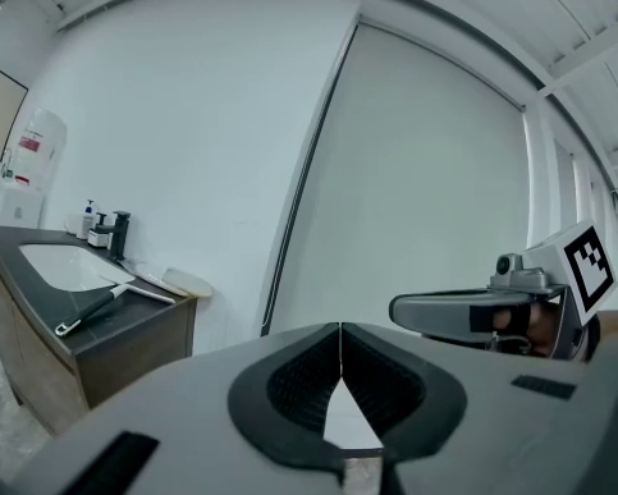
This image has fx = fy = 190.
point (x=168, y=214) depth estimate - 0.68m
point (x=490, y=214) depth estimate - 0.88m
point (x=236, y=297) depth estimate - 0.68m
